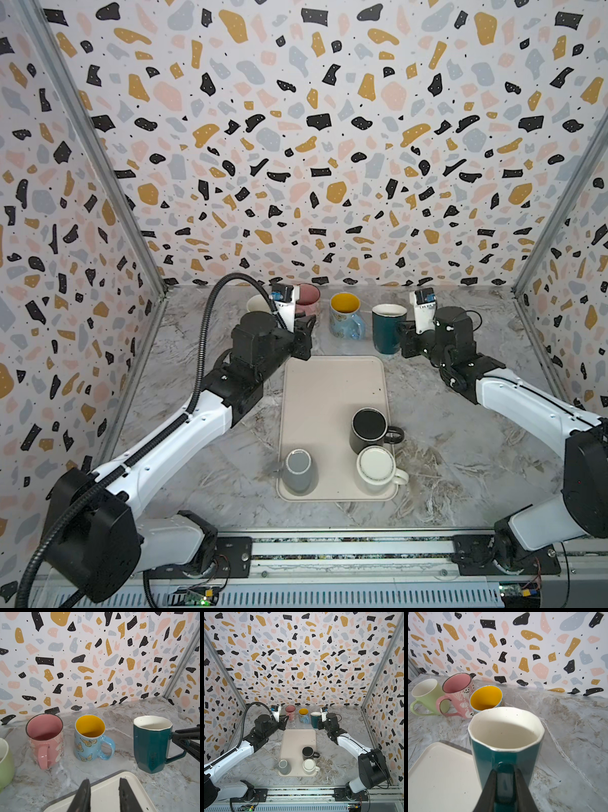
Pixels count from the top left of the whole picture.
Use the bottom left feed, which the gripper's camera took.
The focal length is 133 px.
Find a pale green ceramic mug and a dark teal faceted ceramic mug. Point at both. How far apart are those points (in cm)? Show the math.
Pale green ceramic mug: pixel (0, 772), depth ≈ 27.9 cm
Dark teal faceted ceramic mug: pixel (151, 745), depth ≈ 27.8 cm
Offset in the image plane ≈ 32.1 cm
Depth offset = 27.9 − 27.8 = 0.1 cm
Distance = √(offset in the image plane² + depth offset²) = √(32.1² + 0.1²) = 32.1 cm
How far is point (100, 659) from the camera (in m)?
0.502
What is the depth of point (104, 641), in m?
0.467
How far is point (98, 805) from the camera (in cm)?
33.4
